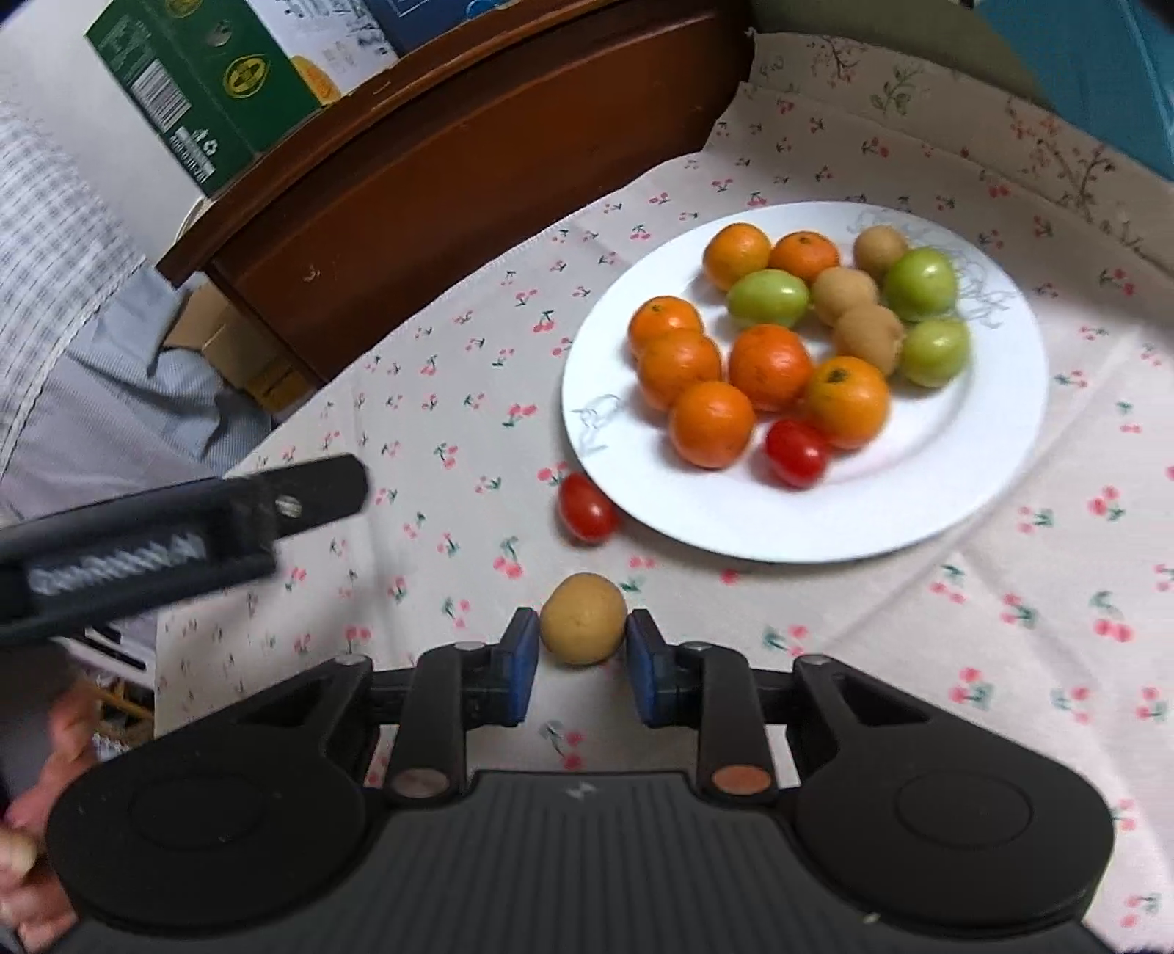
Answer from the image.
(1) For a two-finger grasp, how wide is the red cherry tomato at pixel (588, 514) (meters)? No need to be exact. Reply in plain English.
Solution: The red cherry tomato at pixel (588, 514) has a width of 0.02 meters.
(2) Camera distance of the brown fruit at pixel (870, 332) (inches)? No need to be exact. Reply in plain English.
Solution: Relative to the camera, the brown fruit at pixel (870, 332) sits at a depth of 7 inches.
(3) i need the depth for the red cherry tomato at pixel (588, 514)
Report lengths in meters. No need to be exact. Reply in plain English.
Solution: The camera sees the red cherry tomato at pixel (588, 514) at a depth of 0.19 meters.
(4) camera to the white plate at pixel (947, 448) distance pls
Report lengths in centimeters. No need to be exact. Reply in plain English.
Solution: The z-distance from the camera to the white plate at pixel (947, 448) is 15 centimeters.
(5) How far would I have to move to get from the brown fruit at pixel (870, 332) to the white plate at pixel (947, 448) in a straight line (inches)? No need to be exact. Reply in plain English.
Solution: The direct distance between the brown fruit at pixel (870, 332) and the white plate at pixel (947, 448) works out to 2 inches.
